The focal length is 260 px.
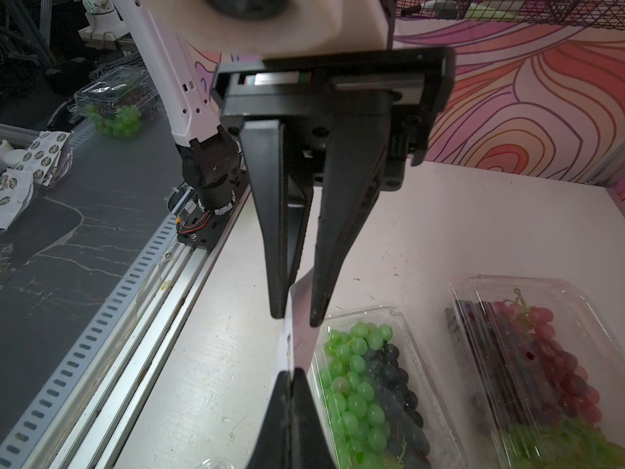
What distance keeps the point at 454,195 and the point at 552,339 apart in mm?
289

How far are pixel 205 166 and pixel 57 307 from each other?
296 mm

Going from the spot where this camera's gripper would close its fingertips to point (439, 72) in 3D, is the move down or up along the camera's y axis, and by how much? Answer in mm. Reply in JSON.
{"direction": "up", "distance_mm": 111}

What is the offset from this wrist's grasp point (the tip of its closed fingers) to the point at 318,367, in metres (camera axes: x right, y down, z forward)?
(0.013, 0.099, 0.224)

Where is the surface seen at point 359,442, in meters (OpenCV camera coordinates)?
(0.044, 0.187, 0.258)

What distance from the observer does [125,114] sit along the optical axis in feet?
1.948

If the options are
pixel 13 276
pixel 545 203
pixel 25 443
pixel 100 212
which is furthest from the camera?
pixel 545 203

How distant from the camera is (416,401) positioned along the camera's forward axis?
30.4cm

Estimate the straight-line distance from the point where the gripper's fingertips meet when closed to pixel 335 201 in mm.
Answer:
66

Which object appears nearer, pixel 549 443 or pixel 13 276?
pixel 549 443

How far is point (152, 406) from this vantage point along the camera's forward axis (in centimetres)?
30.8

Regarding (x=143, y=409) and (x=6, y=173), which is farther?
(x=6, y=173)

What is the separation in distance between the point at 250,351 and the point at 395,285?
0.239m

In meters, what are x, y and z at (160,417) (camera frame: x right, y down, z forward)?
(-0.183, 0.205, 0.302)

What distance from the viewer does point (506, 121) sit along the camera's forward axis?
0.603 meters

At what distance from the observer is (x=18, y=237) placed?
43.1 centimetres

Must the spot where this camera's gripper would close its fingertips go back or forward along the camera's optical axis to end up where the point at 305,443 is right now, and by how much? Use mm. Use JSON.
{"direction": "back", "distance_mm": 32}

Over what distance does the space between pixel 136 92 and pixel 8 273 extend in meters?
0.465

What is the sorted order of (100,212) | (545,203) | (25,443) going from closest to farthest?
(25,443)
(100,212)
(545,203)

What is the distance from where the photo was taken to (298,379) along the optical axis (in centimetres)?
8.6

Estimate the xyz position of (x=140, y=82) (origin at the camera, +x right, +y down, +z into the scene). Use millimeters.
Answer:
(-448, -365, 647)

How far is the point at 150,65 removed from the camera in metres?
0.300

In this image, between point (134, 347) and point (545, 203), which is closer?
point (134, 347)

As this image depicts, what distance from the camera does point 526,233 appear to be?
507mm

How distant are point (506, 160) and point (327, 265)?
737 mm

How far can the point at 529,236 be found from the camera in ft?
1.654

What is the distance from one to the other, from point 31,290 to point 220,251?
0.291m
